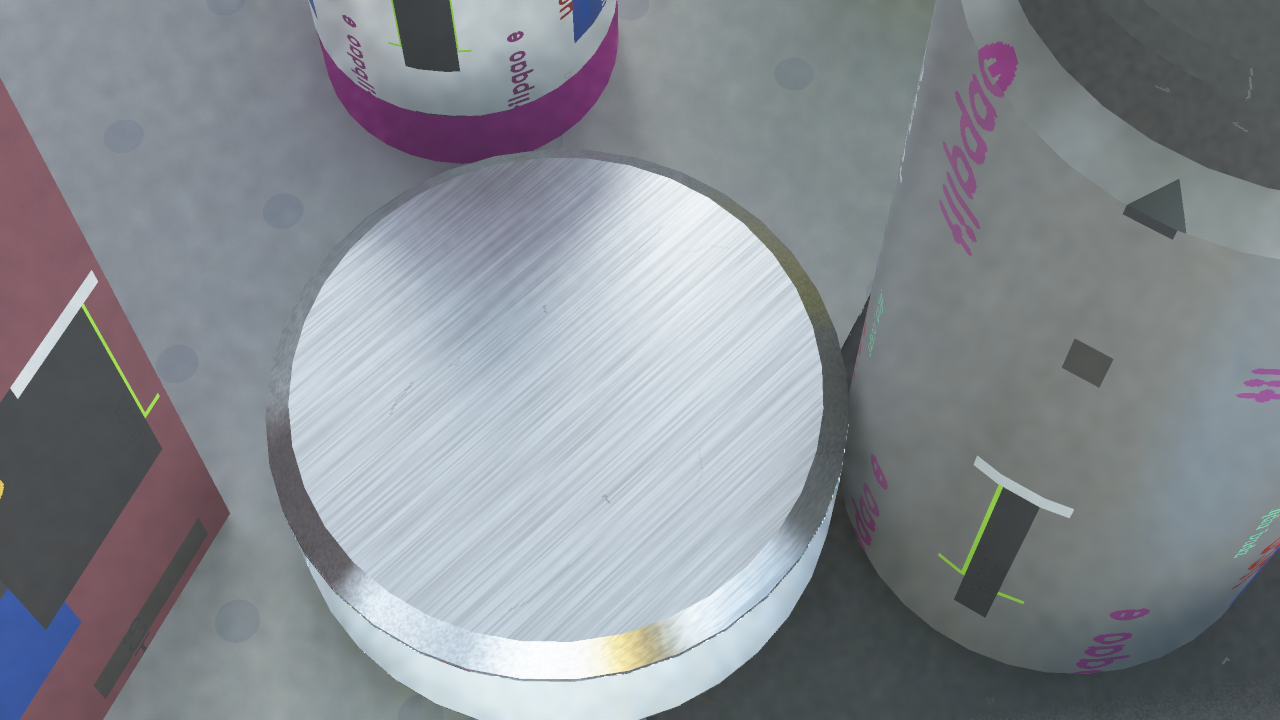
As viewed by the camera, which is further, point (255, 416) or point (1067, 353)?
point (255, 416)

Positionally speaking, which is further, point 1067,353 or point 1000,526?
point 1000,526

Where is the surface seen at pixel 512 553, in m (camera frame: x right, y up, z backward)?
(-0.018, -0.027, -0.267)

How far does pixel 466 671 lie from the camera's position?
265mm

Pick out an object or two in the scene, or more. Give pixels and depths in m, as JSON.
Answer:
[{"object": "can", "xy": [559, 435], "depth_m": 0.275}]

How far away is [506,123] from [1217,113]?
177 mm

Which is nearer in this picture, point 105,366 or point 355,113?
point 105,366

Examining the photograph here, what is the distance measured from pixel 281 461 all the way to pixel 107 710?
0.168 ft

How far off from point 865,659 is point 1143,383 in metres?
0.105

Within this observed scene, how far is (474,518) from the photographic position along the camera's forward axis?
27.0 centimetres

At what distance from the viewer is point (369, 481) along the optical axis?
0.272 meters

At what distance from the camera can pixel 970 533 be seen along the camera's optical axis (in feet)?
0.849

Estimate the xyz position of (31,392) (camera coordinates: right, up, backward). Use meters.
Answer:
(-0.072, -0.004, -0.230)

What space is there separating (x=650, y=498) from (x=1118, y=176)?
108 mm

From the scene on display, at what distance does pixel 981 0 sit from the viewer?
0.616ft

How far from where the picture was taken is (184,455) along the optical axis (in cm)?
28.1

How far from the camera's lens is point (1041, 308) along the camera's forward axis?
0.204 metres

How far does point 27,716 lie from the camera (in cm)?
26.6
